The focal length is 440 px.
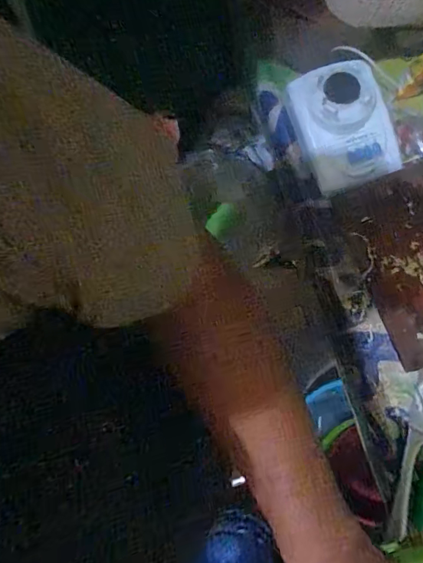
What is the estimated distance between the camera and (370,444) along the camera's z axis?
60.2 centimetres

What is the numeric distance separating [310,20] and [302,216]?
30.2cm

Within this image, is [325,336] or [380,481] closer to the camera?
[380,481]

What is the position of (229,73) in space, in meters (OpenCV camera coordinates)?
(0.041, -0.366, 0.725)

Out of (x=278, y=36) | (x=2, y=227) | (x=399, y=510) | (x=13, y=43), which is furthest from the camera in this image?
(x=278, y=36)

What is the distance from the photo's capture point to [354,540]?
0.321 metres

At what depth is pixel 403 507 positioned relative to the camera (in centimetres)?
55.5

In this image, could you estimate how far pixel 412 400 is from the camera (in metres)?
0.583

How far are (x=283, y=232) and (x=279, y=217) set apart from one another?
2.5 cm

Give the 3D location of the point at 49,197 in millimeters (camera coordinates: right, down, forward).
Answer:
(-92, -56, 296)

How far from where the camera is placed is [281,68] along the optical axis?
0.698 meters

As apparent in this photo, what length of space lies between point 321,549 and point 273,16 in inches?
25.43

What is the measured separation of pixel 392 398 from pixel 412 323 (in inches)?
4.37

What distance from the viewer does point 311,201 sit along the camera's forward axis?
0.682m

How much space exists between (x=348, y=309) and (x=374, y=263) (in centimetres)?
8.0

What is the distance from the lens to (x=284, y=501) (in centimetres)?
33.6

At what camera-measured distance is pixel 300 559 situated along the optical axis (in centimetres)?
32.6

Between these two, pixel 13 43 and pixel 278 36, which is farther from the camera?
pixel 278 36

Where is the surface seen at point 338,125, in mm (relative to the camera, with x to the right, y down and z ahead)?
(197, -240, 609)

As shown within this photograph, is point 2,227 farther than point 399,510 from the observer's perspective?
No

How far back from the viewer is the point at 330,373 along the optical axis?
644 millimetres

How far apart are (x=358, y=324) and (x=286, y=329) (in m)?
0.113

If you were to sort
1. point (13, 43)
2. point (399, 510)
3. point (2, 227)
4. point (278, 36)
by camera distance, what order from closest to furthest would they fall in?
point (13, 43) → point (2, 227) → point (399, 510) → point (278, 36)
